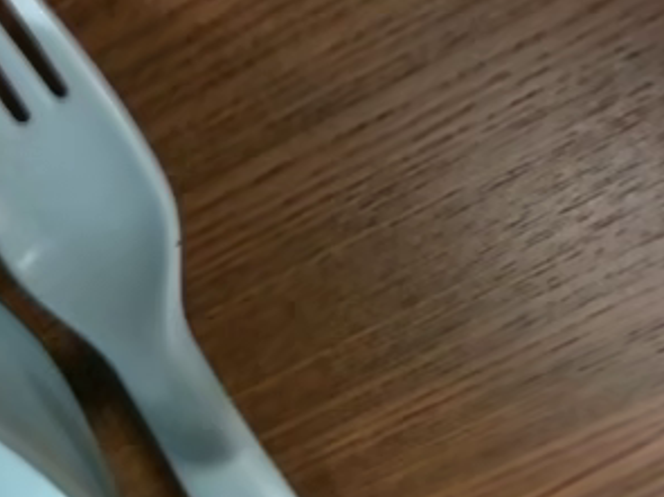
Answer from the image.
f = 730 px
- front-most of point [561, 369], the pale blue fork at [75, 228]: the pale blue fork at [75, 228]
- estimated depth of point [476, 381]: 14 centimeters
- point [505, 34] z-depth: 11 centimeters
